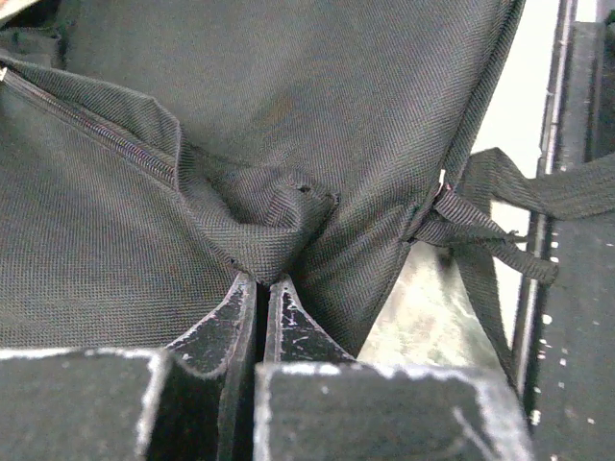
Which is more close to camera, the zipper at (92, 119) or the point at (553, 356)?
point at (553, 356)
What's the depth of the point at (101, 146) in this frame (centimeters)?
19.9
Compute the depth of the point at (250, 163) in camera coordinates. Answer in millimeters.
191
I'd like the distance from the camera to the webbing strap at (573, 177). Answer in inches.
8.1
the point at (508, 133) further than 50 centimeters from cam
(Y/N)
N.
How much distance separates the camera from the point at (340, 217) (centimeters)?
15.9
